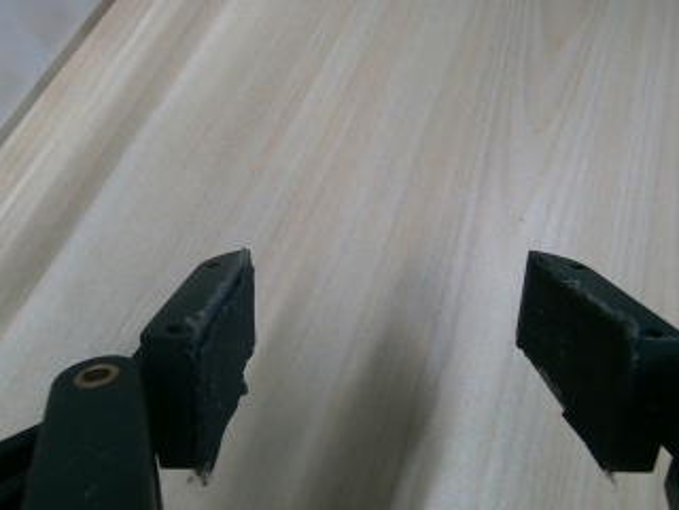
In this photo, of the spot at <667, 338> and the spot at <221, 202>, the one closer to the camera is the spot at <667, 338>.
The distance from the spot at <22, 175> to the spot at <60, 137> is 0.015 m.
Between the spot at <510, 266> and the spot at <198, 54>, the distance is 0.124 m.
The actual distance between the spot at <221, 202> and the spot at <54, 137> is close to 0.053 m.
